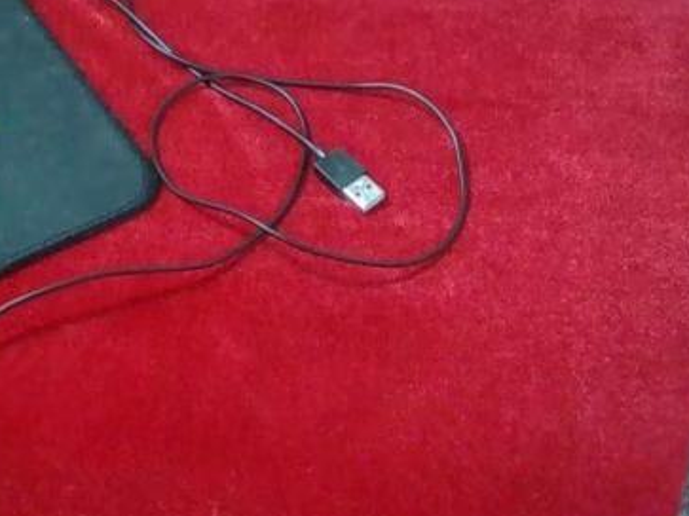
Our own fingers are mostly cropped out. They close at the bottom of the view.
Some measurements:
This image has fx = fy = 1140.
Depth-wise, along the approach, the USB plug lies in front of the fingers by 33.6cm.
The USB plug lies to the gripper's right.
